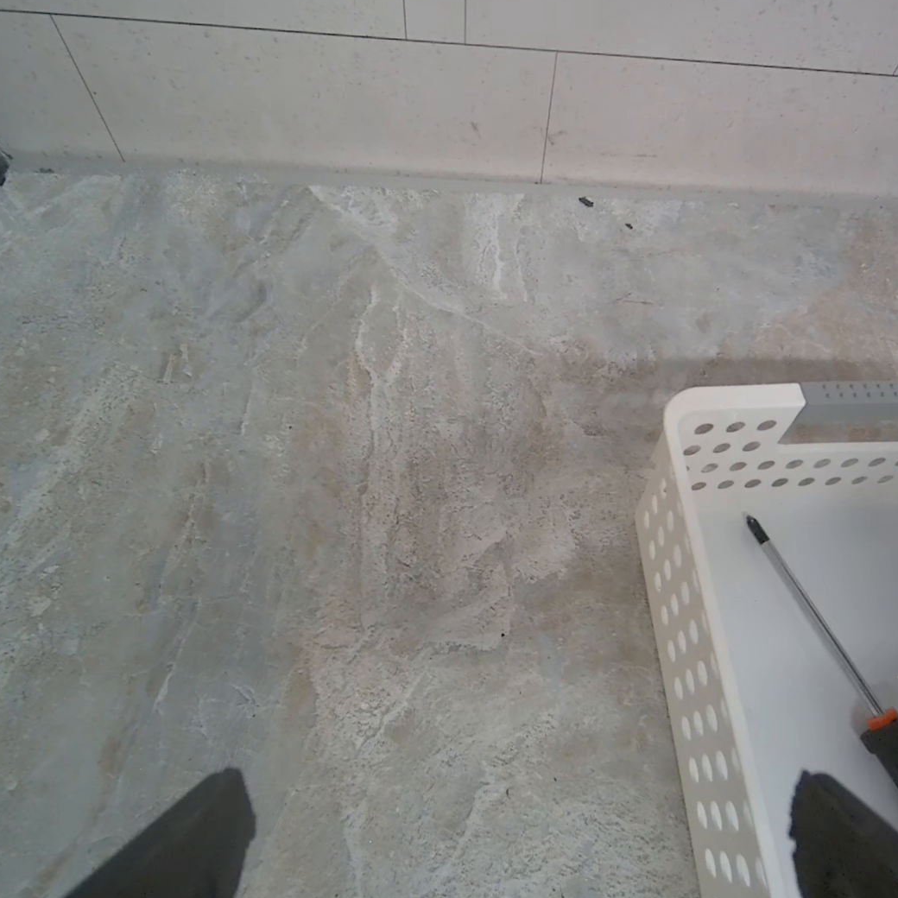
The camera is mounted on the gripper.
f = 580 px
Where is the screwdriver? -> The screwdriver is lying inside the white basket with holes in its sides.
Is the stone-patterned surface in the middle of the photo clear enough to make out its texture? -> Yes, its rough veins and patches can be made out clearly.
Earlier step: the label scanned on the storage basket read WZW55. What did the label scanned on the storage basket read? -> The label read WZW55.
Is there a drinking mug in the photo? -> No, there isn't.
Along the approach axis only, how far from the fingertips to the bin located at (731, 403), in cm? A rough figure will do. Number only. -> 15
